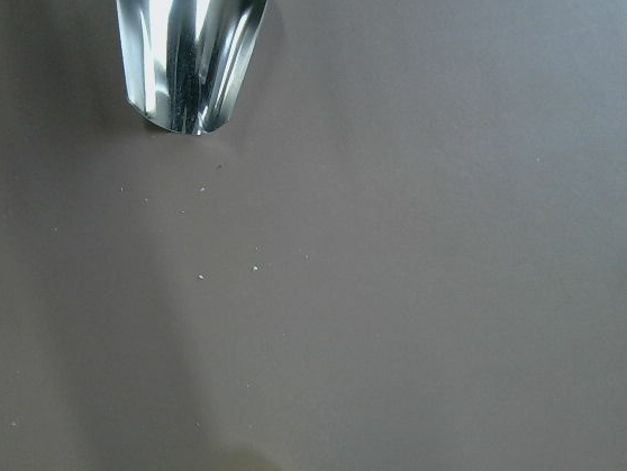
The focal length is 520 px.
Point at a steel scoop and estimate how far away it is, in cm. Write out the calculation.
Pixel: (190, 18)
Opposite edges: (123, 50), (252, 50)
Size in pixels = 252 - 123 = 129 px
True size: about 8.2 cm
Distance from the camera = focal length * true size / size in pixels = 520 * 8.2 / 129 = 33.1 cm
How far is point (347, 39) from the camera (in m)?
0.365
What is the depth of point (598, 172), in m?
0.382
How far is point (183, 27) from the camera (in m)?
0.335
